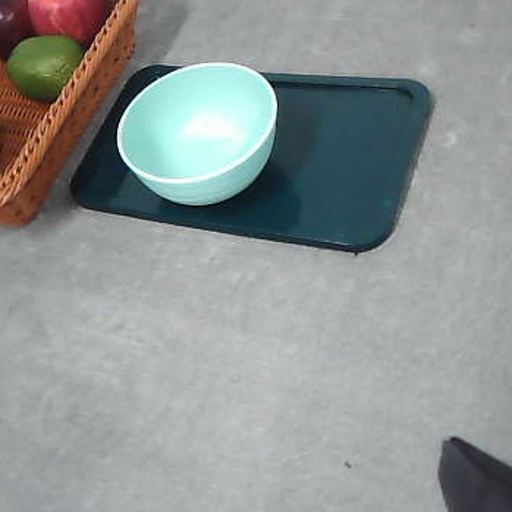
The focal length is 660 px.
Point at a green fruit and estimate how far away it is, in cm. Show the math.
Position in the image: (43, 63)
Opposite edges: (22, 93), (60, 35)
Span in pixels = √((60 − 22)² + (93 − 35)²) = 69 px
Actual span ≈ 6.0 cm
Depth = focal length × actual span / span in pixels = 660 × 6.0 / 69 = 57.4 cm
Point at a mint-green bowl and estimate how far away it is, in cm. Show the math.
Position in the image: (200, 129)
Opposite edges: (116, 134), (275, 134)
Span in pixels = 275 − 116 = 159 px
Actual span ≈ 11.9 cm
Depth = focal length × actual span / span in pixels = 660 × 11.9 / 159 = 49.4 cm
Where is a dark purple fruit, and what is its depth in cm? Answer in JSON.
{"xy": [5, 18], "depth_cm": 60.7}
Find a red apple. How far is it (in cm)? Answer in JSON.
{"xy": [68, 0], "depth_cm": 58.0}
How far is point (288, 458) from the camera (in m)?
0.396
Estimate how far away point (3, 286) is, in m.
0.525
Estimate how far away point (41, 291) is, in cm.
51.3
